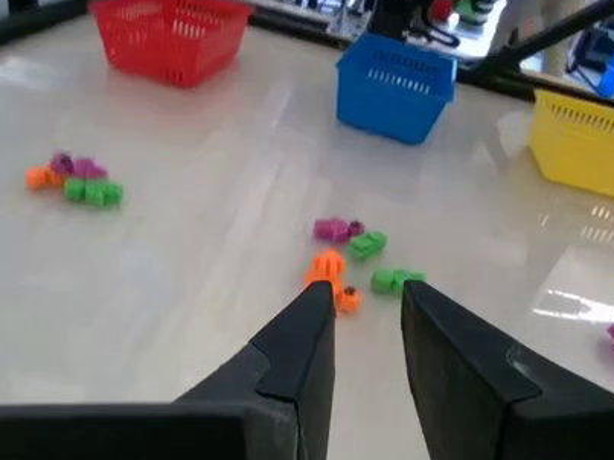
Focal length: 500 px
viewer distance to the surface at 380,239 = 33.6cm
distance camera to the surface at 189,151 = 40.3cm
range to the surface at 238,23 = 54.1cm
camera-to-surface at 367,105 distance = 47.8cm
the surface at 238,23 to the surface at 407,101 straight line = 21.5cm
depth of the surface at 78,185 = 32.1cm
the surface at 526,131 distance from viewpoint = 60.6cm
est. distance the surface at 367,105 to the surface at 526,131 = 25.0cm
